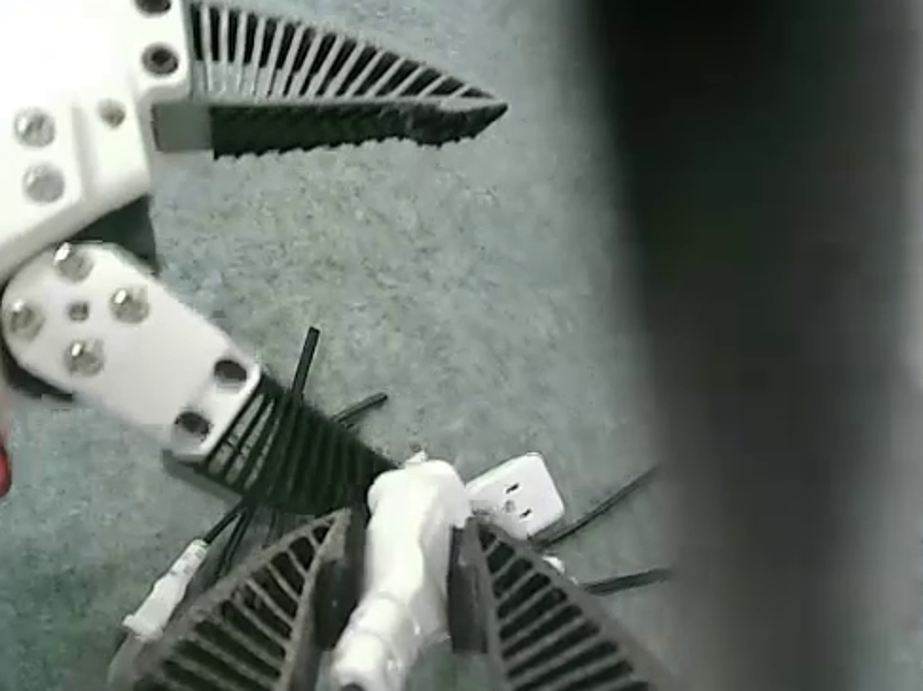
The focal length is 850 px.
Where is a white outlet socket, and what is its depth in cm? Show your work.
Location: (514, 491)
Edges: (499, 464), (533, 534)
Span in the image = √((533 - 499)² + (534 - 464)²) = 78 px
Actual span ≈ 3.1 cm
Distance from the camera = focal length × actual span / span in the image = 850 × 3.1 / 78 = 33.8 cm
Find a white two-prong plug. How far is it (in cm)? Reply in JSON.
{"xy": [393, 576], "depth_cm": 11.8}
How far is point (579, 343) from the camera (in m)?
0.41
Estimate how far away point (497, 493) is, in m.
0.35
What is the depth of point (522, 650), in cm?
9.5
